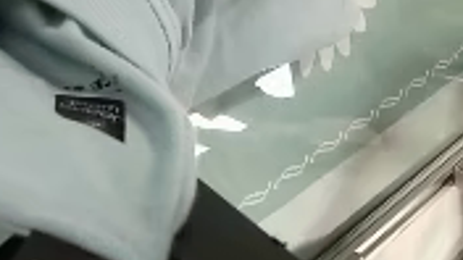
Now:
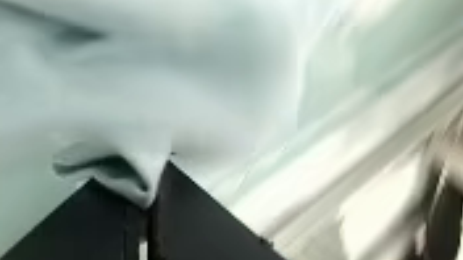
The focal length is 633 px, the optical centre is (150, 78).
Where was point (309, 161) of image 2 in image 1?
[306, 206]
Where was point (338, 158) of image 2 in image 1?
[343, 203]
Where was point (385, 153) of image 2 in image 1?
[402, 195]
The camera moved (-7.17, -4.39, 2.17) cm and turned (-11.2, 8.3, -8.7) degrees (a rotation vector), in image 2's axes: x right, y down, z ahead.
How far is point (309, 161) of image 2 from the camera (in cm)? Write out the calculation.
In image 1: (306, 206)
Lens distortion: small
With the camera's turn undone = (306, 206) rotated by (11.2, -8.3, 8.7) degrees = (198, 94)
Parallax in x = 198 - 309 = -111 px
Pixels from centre = 198 - 150 = 48 px
Depth = (focal length * move right - pixels from centre * move ahead) / parallax = (633 * (-7.17) - 48 * 2.17) / (-111) = (-4538.61 - 104.16) / (-111) = -4642.77 / (-111) = 41.8 cm
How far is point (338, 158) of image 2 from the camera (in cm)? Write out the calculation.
In image 1: (343, 203)
Lens distortion: small
With the camera's turn undone = (343, 203) rotated by (11.2, -8.3, 8.7) degrees = (233, 95)
Parallax in x = 233 - 338 = -105 px
Pixels from centre = 233 - 150 = 83 px
Depth = (focal length * move right - pixels from centre * move ahead) / parallax = (633 * (-7.17) - 83 * 2.17) / (-105) = (-4538.61 - 180.11) / (-105) = -4718.72 / (-105) = 44.9 cm
